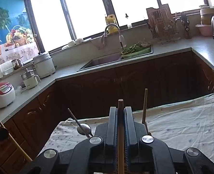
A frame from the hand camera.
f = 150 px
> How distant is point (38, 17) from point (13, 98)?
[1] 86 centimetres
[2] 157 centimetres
[2]
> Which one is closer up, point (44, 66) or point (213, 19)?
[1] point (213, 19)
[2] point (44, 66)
[1]
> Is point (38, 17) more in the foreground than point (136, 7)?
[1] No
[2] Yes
[1]
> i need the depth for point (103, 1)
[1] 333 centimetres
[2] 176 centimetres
[2]
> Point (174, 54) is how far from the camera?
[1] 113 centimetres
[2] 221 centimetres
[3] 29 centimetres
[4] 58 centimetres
[1]
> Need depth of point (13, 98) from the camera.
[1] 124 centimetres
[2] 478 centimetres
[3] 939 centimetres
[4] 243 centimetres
[1]
